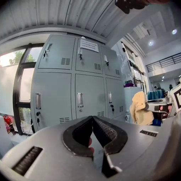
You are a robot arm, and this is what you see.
1. Less than 30cm from the camera: is that where point (110, 64) is? True or false?
false
2. Tell me how far into the scene the white paper notice located at (89, 46) sits, measured from the camera.
48.2cm
3. Point (64, 44) closer than 82cm to the lens? True or false?
true
4. How much distance separates the camera from point (92, 56)?
47.9cm
